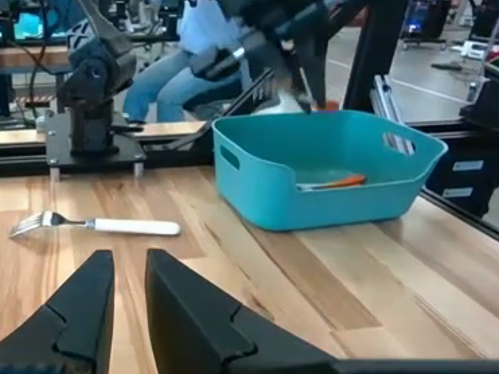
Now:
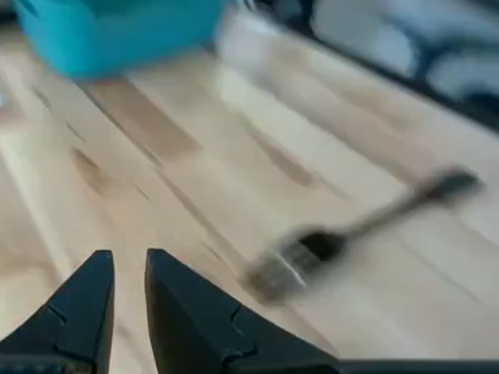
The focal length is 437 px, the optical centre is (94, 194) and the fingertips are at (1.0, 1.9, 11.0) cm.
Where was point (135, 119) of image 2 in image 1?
[305, 273]
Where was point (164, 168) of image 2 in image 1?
[338, 331]
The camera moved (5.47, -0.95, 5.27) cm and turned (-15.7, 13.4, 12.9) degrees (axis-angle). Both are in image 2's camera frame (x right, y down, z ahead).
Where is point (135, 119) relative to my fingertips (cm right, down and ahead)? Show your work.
Same point in image 1: (305, 273)
Lens distortion: small
Corrected for the turn = (305, 273) rotated by (15.7, -13.4, -12.9) degrees = (188, 117)
Disparity in x = 188 - 135 = 53 px
Pixels from centre = 188 - 94 = 94 px
Depth = (focal length * move right - pixels from centre * move ahead) / disparity = (437 * 5.47 - 94 * 5.27) / 53 = (2390.39 - 495.38) / 53 = 1895.01 / 53 = 35.8 cm
Right of the camera = (x - centre x) * depth / focal length = (135 - 94) * 35.8 / 437 = 3.4 cm
Down from the camera = (y - centre y) * depth / focal length = (119 - 194) * 35.8 / 437 = -6.1 cm
Offset = (right, down, depth) - fingertips = (3.4, -6.1, 35.8) - (1.0, 1.9, 11.0) = (2.4, -8.0, 24.8) cm
Between the fingers? no
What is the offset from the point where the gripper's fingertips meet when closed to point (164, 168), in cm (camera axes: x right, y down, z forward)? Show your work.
Same point in image 1: (338, 331)
Lens distortion: small
Corrected for the turn = (338, 331) rotated by (15.7, -13.4, -12.9) degrees = (221, 161)
Disparity in x = 221 - 164 = 57 px
Pixels from centre = 221 - 94 = 127 px
Depth = (focal length * move right - pixels from centre * move ahead) / disparity = (437 * 5.47 - 127 * 5.27) / 57 = (2390.39 - 669.29) / 57 = 1721.1 / 57 = 30.2 cm
Right of the camera = (x - centre x) * depth / focal length = (164 - 94) * 30.2 / 437 = 4.8 cm
Down from the camera = (y - centre y) * depth / focal length = (168 - 194) * 30.2 / 437 = -1.8 cm
Offset = (right, down, depth) - fingertips = (4.8, -1.8, 30.2) - (1.0, 1.9, 11.0) = (3.8, -3.7, 19.2) cm
Between the fingers? no
